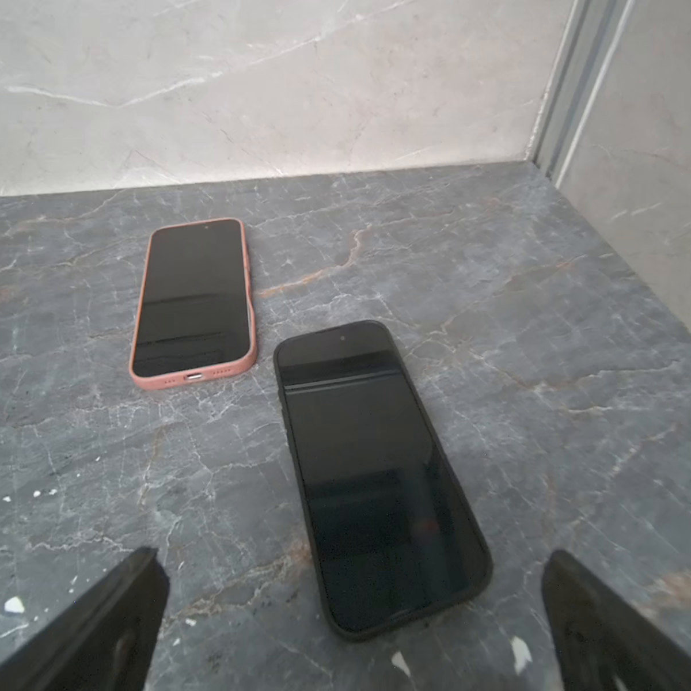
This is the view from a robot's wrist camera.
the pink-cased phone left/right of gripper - left
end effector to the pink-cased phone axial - 18.4 cm
